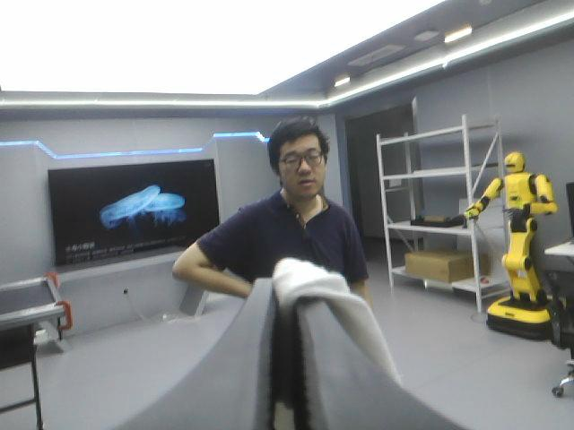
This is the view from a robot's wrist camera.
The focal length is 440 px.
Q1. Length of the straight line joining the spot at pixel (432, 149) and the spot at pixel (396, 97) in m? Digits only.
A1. 0.83

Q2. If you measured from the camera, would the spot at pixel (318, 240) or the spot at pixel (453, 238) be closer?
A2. spot at pixel (318, 240)

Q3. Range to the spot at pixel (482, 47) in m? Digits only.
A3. 3.77

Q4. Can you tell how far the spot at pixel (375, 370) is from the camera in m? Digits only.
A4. 0.08

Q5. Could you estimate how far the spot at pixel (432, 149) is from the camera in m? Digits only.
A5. 5.03

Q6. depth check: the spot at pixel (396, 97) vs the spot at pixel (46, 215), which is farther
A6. spot at pixel (396, 97)

